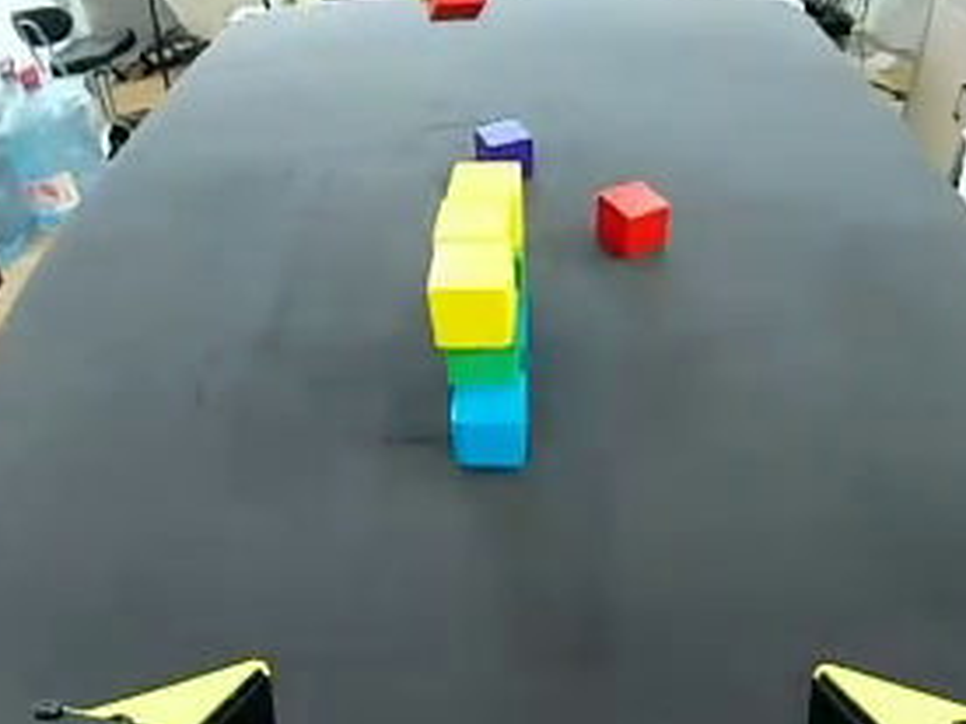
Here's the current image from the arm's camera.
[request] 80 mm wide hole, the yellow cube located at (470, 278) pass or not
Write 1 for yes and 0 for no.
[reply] 1
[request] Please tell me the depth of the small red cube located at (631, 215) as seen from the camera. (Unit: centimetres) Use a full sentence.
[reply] The small red cube located at (631, 215) sits 40.7 cm from the camera.
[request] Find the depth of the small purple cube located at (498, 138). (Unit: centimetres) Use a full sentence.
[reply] The small purple cube located at (498, 138) is at a depth of 46.2 cm.
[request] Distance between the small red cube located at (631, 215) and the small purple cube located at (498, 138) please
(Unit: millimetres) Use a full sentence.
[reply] The small purple cube located at (498, 138) lies at a distance from the small red cube located at (631, 215) of about 118 mm.
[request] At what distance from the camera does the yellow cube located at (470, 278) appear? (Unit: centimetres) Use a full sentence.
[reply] The distance from the camera to the yellow cube located at (470, 278) is 27.6 cm.
